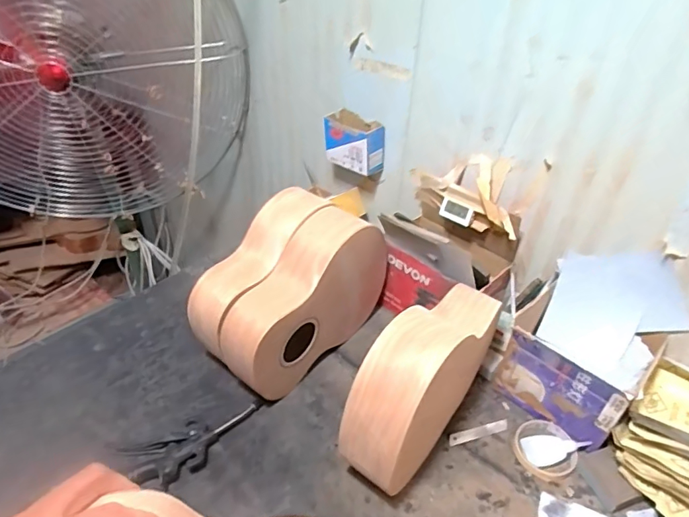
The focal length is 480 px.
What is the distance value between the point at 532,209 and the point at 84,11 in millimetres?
862

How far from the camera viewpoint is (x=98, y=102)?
99.7 cm

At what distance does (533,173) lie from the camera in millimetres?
710

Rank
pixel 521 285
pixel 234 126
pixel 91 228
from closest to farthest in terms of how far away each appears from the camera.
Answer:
pixel 521 285 < pixel 234 126 < pixel 91 228

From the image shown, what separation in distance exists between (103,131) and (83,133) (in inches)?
1.70

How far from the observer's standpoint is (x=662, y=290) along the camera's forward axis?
653mm

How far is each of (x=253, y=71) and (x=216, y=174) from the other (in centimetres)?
31.5

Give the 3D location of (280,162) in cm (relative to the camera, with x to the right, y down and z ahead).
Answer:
(-16.4, -24.5, 122.9)

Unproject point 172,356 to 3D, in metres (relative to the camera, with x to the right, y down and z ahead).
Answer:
(-0.285, 0.163, 0.796)

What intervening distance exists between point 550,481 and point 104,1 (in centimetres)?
106.2

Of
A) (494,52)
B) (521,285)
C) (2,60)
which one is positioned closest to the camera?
(494,52)

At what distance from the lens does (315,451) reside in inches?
26.55

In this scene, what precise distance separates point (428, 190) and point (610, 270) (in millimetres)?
303

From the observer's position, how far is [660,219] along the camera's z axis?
2.020 feet

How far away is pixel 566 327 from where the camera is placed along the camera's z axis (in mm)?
752

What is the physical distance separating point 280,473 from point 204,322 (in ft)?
0.762

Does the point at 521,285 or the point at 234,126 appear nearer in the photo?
the point at 521,285

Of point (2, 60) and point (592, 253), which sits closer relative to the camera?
point (592, 253)

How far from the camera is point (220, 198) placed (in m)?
1.335

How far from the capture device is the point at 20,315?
1646 mm

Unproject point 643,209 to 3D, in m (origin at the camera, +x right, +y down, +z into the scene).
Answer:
(0.391, -0.064, 0.627)

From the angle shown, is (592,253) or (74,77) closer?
(592,253)

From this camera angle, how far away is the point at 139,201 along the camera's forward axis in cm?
121.4
